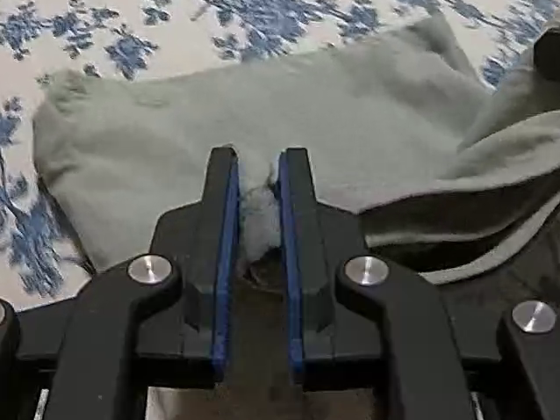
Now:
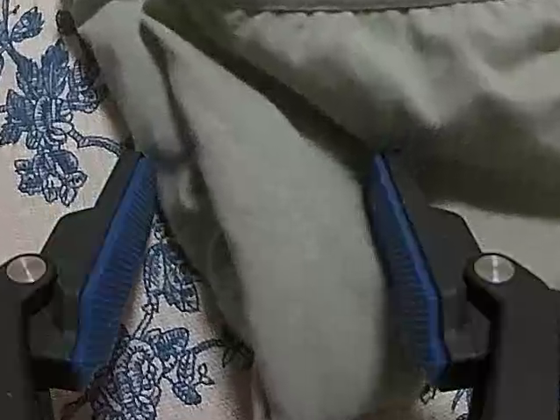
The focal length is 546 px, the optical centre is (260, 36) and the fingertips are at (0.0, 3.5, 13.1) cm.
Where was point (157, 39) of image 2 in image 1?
[98, 196]
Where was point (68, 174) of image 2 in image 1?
[54, 280]
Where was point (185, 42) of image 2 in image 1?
[115, 196]
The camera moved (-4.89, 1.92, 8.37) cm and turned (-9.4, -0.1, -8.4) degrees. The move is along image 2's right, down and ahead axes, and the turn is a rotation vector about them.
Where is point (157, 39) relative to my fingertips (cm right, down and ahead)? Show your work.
Match in image 1: (98, 196)
Lens distortion: too large to triangulate
Depth by eye ≈ 12.7 cm
Right of the camera = (x − centre x) × depth / focal length = (157 − 260) × 12.7 / 546 = -2.4 cm
Down from the camera = (y − centre y) × depth / focal length = (39 − 36) × 12.7 / 546 = 0.1 cm
From the fingertips = (right, down, depth) − fingertips = (-2.4, 0.1, 12.7) − (0.0, 3.5, 13.1) = (-2.4, -3.4, -0.4) cm
If I closed now, would that point be between the fingertips? no
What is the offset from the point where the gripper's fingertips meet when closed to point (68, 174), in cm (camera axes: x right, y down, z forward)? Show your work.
Match in image 1: (54, 280)
Lens distortion: too large to triangulate
Depth by eye ≈ 12.7 cm
Right of the camera ≈ -4.8 cm
Down from the camera ≈ 3.4 cm
From the fingertips = (right, down, depth) − fingertips = (-4.8, 3.4, 12.7) − (0.0, 3.5, 13.1) = (-4.8, -0.1, -0.4) cm
If I closed now, would that point be between the fingertips? maybe
